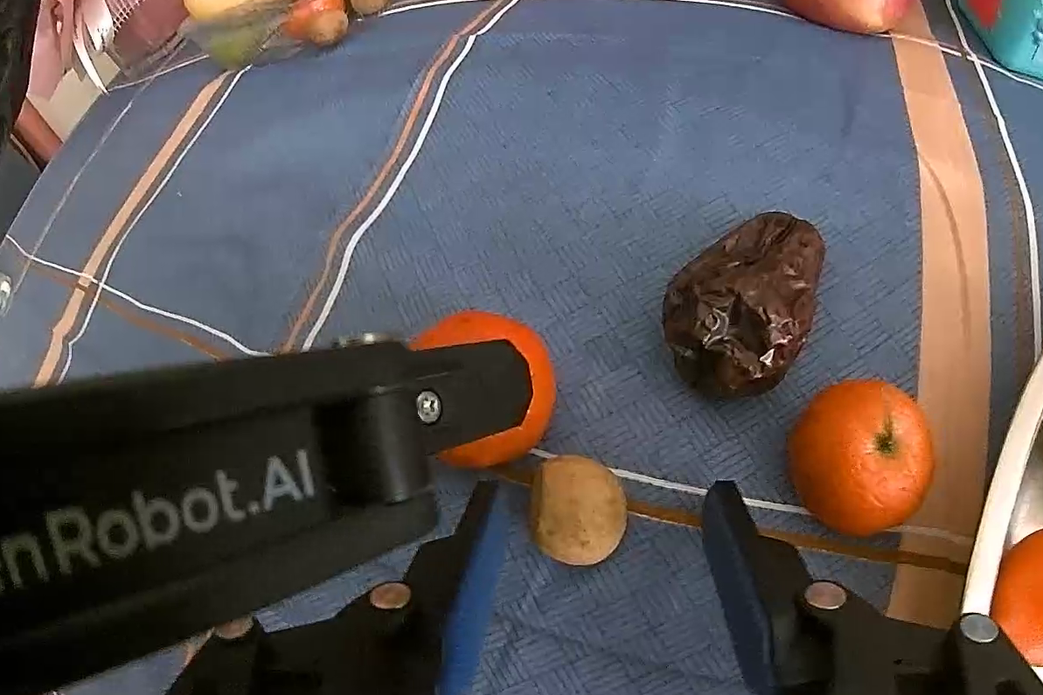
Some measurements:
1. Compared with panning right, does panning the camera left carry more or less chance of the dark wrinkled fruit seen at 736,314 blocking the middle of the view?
less
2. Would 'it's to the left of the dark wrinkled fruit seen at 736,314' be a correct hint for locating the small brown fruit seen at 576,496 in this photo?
yes
